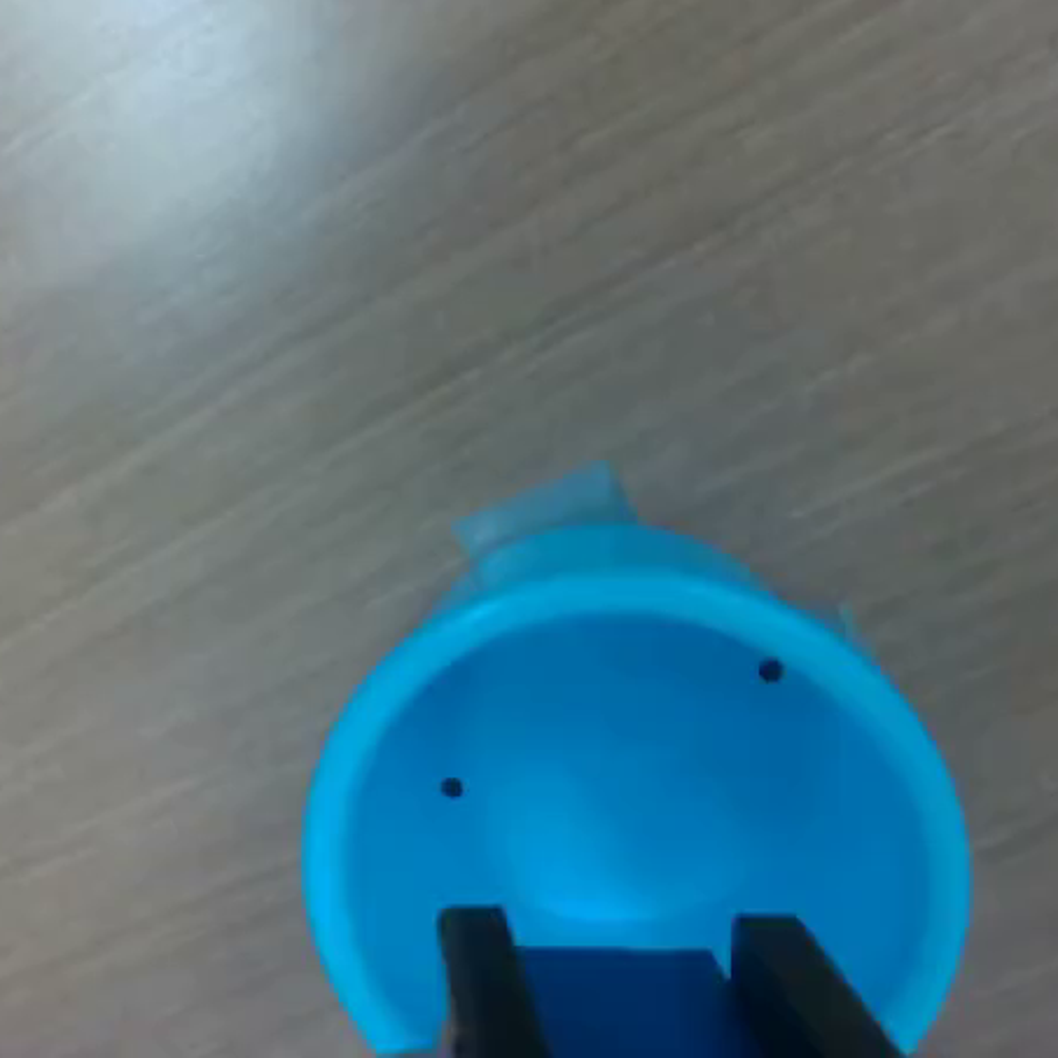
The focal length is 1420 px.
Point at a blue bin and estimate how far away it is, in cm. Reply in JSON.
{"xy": [622, 748], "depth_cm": 28.6}
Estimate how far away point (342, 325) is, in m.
0.283
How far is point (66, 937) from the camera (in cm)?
32.1
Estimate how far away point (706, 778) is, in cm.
28.4
